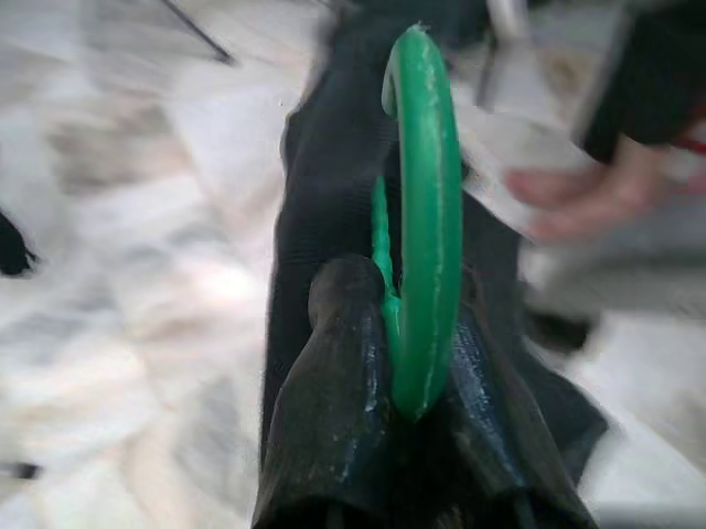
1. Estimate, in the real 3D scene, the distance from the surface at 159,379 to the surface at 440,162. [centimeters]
90.7 cm.
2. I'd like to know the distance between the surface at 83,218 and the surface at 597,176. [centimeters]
111.1 cm.
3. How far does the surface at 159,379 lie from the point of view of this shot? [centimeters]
84.4 cm.
